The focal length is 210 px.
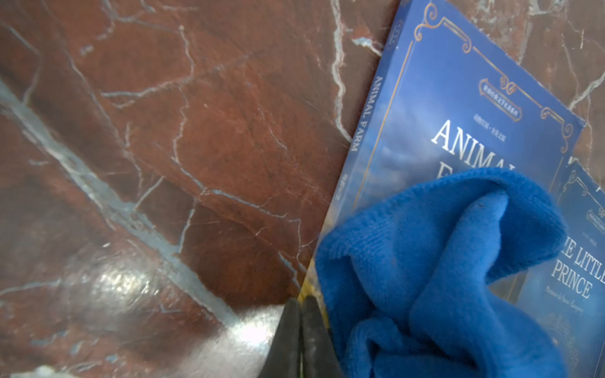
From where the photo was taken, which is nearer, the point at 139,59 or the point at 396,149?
the point at 139,59

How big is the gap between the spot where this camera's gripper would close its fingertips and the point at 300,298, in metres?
0.007

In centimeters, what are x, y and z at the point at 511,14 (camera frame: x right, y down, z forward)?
(13.1, -10.0, 13.1)

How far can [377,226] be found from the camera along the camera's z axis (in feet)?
0.327

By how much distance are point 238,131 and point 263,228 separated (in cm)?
4.0

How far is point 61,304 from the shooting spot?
7.3 centimetres

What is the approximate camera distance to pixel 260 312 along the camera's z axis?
9.9cm

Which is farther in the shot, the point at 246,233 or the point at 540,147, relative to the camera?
the point at 540,147

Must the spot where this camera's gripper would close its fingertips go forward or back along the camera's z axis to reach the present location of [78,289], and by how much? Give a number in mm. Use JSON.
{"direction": "back", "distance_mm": 21}

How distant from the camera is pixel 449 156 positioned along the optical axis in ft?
0.379

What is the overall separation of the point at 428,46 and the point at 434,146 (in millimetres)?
46

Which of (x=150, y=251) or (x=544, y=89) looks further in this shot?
(x=544, y=89)

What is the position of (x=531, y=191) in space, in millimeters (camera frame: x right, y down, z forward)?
(120, 2, 110)

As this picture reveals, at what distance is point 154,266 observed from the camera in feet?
0.266

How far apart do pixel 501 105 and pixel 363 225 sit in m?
0.113

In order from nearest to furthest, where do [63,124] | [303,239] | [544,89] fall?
[63,124], [303,239], [544,89]

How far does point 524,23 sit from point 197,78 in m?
0.202

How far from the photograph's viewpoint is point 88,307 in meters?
0.076

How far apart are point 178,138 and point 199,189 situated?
0.019 meters

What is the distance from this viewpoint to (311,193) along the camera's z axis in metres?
0.100

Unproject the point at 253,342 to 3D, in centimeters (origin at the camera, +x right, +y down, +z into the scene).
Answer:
(-2.3, 6.8, 9.9)

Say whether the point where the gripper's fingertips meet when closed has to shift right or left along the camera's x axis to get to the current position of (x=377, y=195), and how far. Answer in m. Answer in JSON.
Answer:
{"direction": "right", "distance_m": 0.037}

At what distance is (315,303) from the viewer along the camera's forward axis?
88 mm

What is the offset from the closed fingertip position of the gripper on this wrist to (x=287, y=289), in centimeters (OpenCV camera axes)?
(-0.7, -0.4, 0.7)

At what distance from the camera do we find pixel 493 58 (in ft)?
0.395

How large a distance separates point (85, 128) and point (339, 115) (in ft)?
0.312

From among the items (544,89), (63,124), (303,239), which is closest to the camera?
(63,124)
